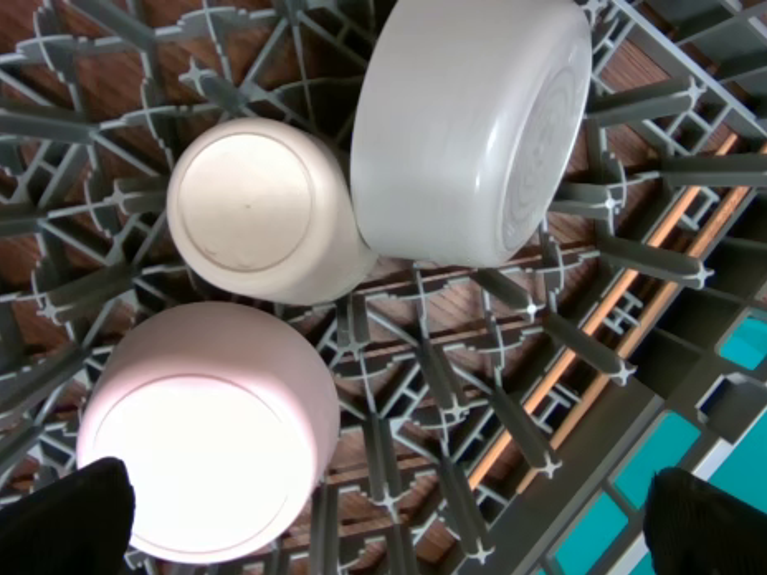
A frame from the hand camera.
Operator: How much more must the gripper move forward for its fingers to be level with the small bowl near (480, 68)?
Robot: 103 millimeters
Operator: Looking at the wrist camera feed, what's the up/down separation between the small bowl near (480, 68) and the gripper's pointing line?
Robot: Up 63 millimeters
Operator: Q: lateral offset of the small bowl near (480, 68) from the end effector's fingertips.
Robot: Right 27 millimeters
